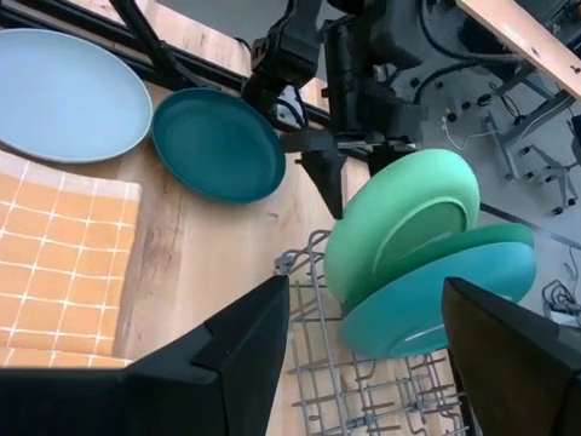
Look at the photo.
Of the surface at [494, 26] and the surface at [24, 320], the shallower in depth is the surface at [24, 320].
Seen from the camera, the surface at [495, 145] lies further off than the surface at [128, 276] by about 263.9 centimeters.
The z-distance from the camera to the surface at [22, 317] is 38.7 centimeters.
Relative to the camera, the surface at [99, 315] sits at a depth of 41.5 centimeters.
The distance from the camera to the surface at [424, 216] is 41.4 centimeters.
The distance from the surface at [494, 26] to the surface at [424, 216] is 198.1 centimeters.
